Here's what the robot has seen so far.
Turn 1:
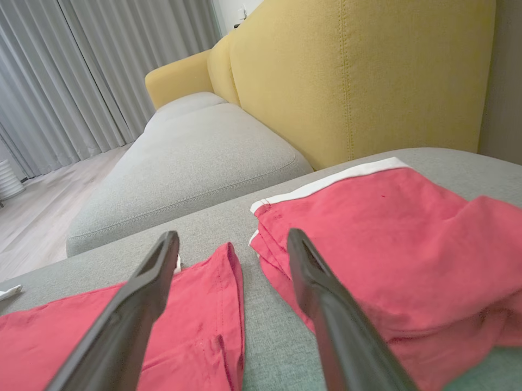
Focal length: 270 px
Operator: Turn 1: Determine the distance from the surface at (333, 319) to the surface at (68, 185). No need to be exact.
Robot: 285 centimetres
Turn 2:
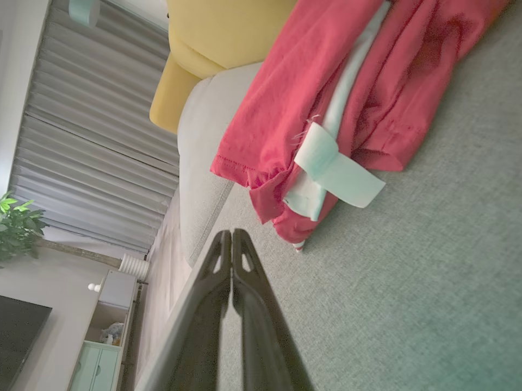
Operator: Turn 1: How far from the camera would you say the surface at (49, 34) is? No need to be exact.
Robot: 275 centimetres
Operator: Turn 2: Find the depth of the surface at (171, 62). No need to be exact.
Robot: 250 centimetres
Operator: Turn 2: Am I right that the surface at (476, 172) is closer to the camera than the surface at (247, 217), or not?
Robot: Yes
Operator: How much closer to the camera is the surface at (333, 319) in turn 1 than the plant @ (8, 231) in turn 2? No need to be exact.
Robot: 242 centimetres
